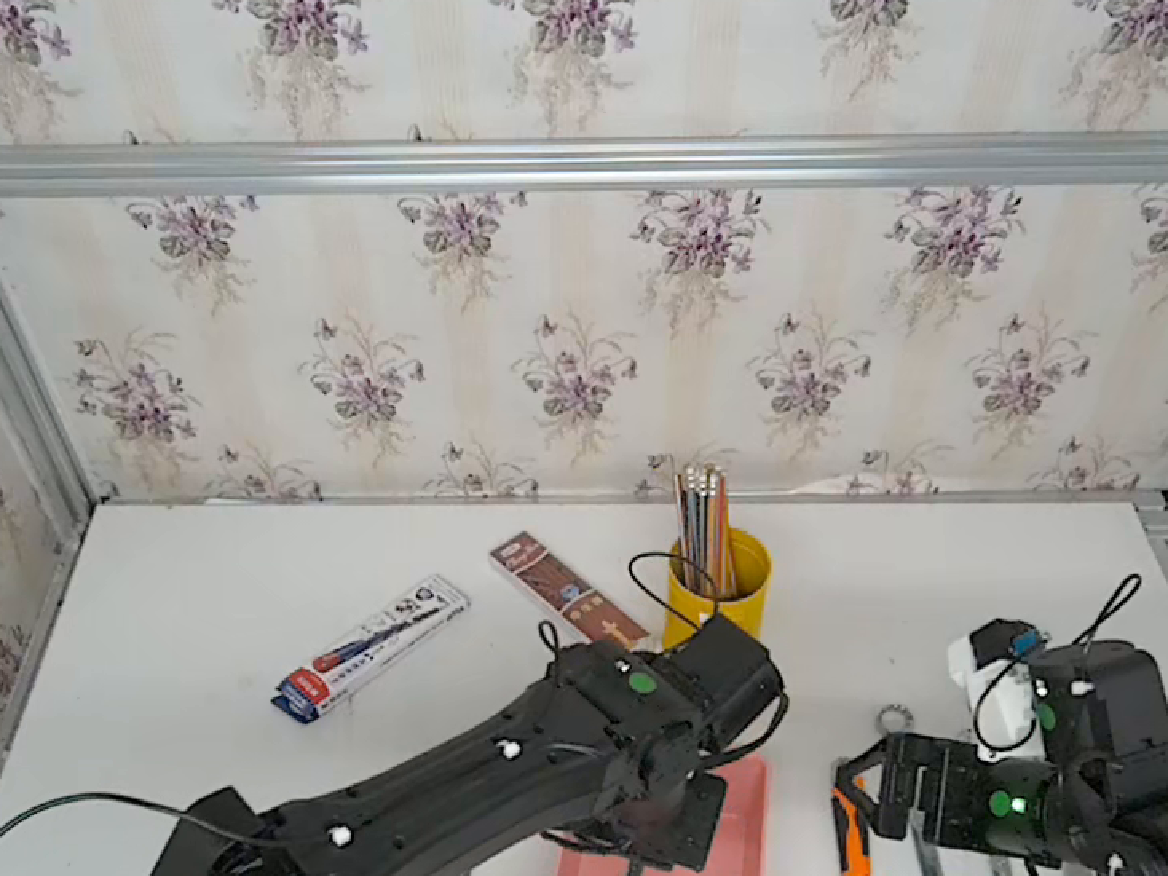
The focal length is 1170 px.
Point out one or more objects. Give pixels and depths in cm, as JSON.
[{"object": "bundle of coloured pencils", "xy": [707, 505], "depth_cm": 101.5}]
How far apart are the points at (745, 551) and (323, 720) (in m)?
0.414
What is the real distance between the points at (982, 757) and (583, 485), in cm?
63.2
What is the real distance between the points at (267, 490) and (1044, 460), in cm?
83.6
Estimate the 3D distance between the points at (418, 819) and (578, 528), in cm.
72.5
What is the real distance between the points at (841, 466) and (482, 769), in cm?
78.8
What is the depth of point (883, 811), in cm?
72.2
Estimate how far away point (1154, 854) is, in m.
0.570
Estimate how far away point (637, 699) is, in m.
0.615
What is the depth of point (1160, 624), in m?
1.138
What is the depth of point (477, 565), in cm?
118.6
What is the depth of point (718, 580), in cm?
104.5
